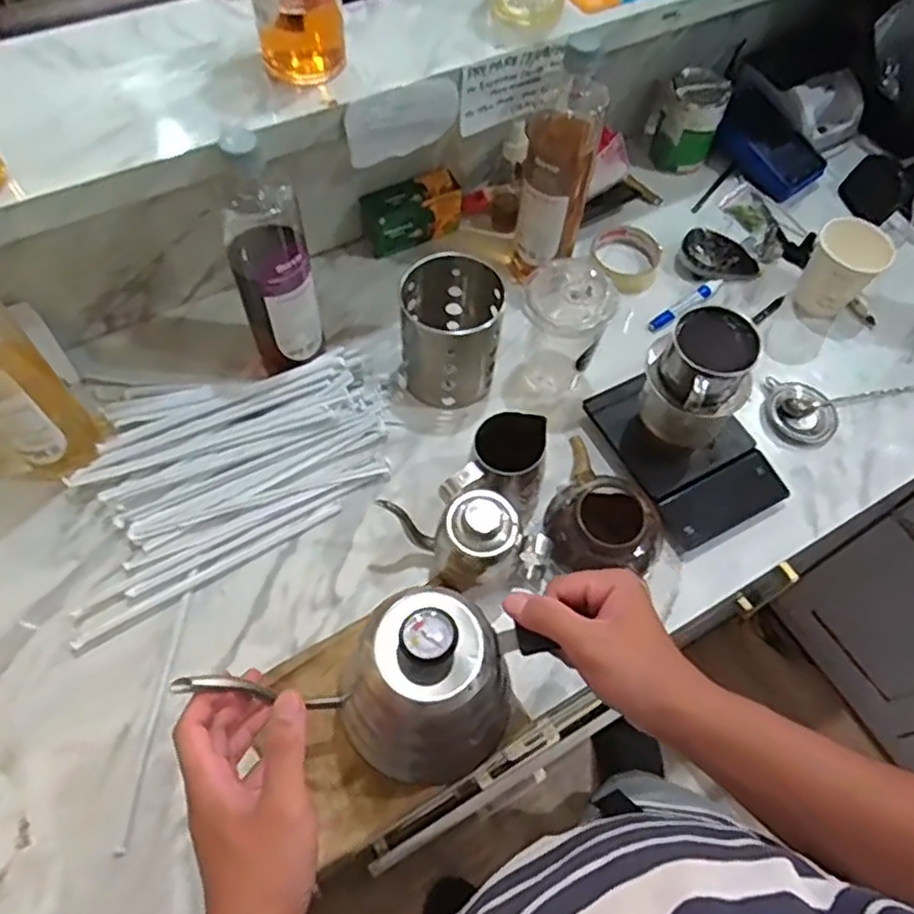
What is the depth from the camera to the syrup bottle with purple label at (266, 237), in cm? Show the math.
Edge pixels: (237, 126), (290, 369)
True span across the line of sight ≈ 22.5 cm
Span in the image = √((290 - 237)² + (369 - 126)²) = 249 px
Focal length ≈ 700 px
Depth = focal length × true span / span in the image = 700 × 22.5 / 249 = 63.3 cm
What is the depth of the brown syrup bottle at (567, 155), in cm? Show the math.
Edge pixels: (580, 33), (522, 280)
True span across the line of sight ≈ 26.1 cm
Span in the image = √((580 - 522)² + (280 - 33)²) = 254 px
Depth = focal length × true span / span in the image = 700 × 26.1 / 254 = 71.9 cm
